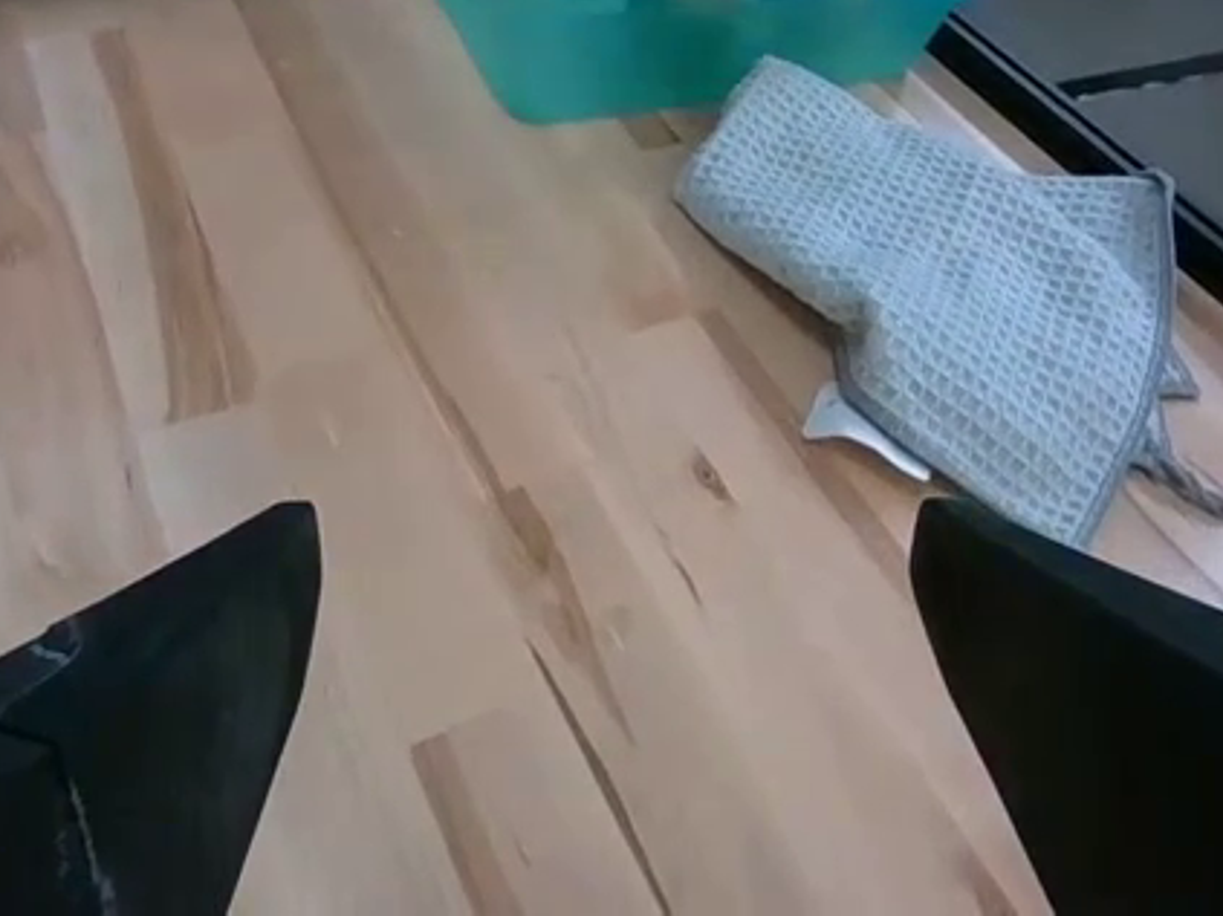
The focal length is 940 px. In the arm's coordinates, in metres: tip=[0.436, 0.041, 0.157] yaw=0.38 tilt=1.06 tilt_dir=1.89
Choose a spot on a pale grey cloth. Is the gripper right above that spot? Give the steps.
Pale grey cloth: at (990, 275)
Going straight down, the gripper lands at: (531, 884)
Offset right in the image ≈ 0.178 m
Offset up in the image ≈ 0.217 m
Image right, in the arm's axes = (cos(yaw), sin(yaw)) = (cos(0.38), sin(0.38)) = (0.929, 0.371)
Image up, in the arm's axes = (-sin(yaw), cos(yaw)) = (-0.371, 0.929)
Move = offset right × image right + offset up × image up = 0.178 × (0.929, 0.371) + 0.217 × (-0.371, 0.929) = (0.085, 0.268) m
Target = tip + move = (0.436, 0.041) + (0.085, 0.268) = (0.521, 0.309) m
Length of the move = √(0.085² + 0.268²) = 0.281 m
Lined up (within 0.02 m)? 0.281 ≥ 0.02, so no
